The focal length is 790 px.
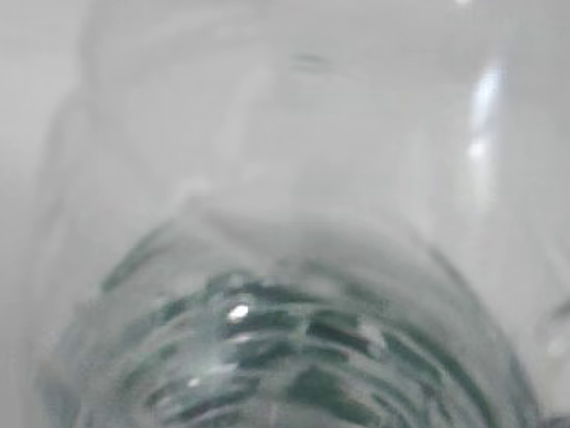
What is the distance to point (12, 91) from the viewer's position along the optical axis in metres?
0.321

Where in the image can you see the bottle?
(323, 372)

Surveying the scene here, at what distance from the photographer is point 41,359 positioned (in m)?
0.214

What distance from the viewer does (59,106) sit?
31.6 centimetres

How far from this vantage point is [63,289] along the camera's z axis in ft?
0.780

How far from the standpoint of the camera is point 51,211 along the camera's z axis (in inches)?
10.47

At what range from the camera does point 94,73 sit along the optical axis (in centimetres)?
33.8

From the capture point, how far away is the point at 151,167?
0.291 metres
